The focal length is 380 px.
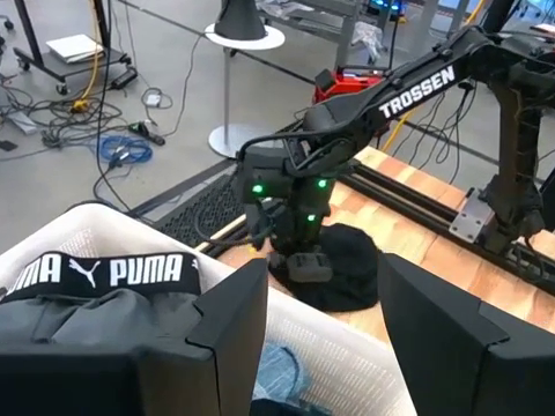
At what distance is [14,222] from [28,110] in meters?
1.03

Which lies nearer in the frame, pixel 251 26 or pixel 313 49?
pixel 251 26

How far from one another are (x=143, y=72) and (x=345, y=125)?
9.921ft

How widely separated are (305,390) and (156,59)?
3396 millimetres

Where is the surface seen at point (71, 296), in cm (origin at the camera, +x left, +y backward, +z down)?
(17.1, -31.3, 7.4)

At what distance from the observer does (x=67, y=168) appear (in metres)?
2.06

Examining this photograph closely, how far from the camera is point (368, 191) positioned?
807mm

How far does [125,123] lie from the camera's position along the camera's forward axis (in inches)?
96.79

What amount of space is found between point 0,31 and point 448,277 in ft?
12.54

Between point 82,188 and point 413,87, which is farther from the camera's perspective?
point 82,188

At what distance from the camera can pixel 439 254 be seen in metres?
0.70

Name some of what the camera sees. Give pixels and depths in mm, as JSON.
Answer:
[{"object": "black elastic waistband", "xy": [105, 274], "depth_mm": 362}]

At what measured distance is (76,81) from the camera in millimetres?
2679

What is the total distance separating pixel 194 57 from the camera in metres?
3.36

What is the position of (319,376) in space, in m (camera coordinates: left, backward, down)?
(-0.040, -0.348, 0.158)

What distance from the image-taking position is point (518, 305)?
63.0cm

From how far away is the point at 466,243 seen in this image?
722 mm

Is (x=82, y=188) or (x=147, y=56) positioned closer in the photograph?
(x=82, y=188)
